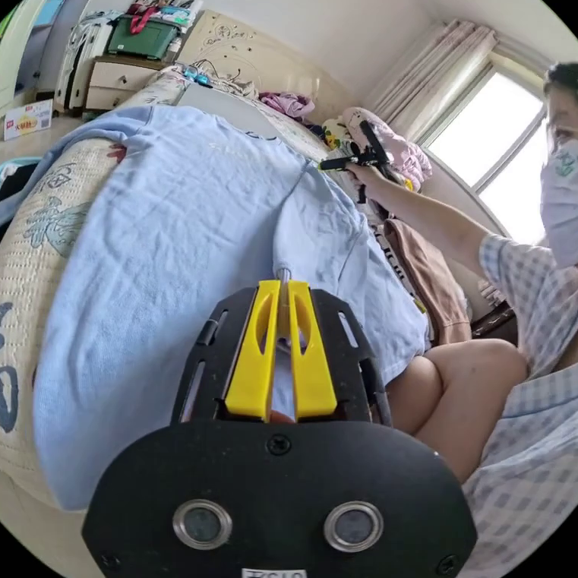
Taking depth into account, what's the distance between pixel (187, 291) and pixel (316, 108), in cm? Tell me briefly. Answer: 260.4 centimeters
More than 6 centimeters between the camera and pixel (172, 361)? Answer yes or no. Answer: yes
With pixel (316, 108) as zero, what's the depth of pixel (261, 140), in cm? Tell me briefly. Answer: Approximately -126.2 centimeters.
